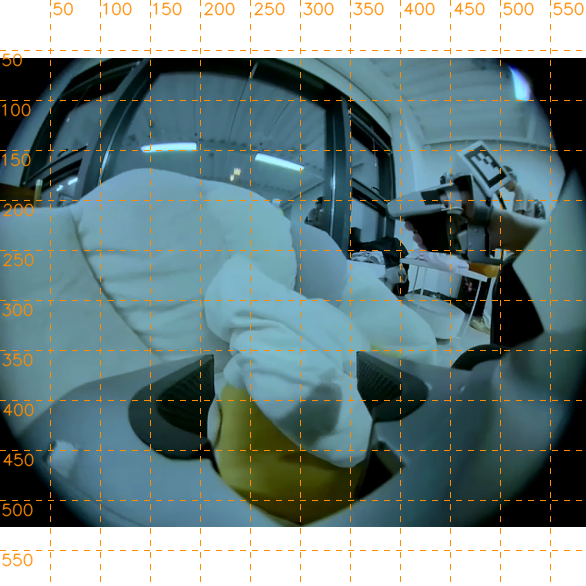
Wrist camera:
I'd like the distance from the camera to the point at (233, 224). 0.8 ft.
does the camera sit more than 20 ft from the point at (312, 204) No.
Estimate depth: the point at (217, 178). 11.1 ft.
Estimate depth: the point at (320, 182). 11.7 ft.
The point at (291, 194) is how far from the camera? 15.7 ft.
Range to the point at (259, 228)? 0.9 ft.
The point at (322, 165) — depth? 9.4 ft.
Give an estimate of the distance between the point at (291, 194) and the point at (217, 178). 9.1 ft.
